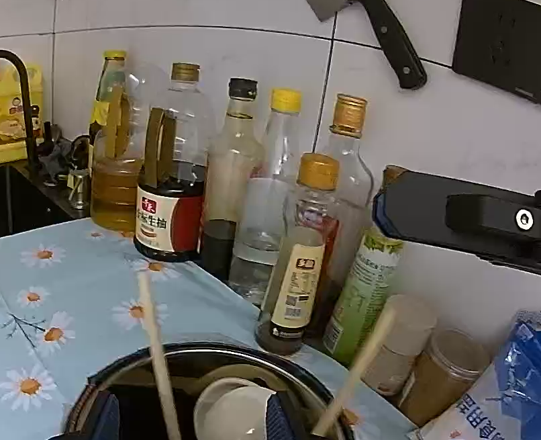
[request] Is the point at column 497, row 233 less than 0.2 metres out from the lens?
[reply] Yes.
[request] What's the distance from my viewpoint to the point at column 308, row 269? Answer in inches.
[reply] 15.1
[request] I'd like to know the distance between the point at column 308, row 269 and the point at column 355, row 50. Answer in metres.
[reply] 0.236
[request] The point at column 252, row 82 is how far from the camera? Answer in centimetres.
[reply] 45.7
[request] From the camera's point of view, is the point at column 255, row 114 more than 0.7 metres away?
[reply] No.
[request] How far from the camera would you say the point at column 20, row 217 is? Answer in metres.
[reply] 0.856
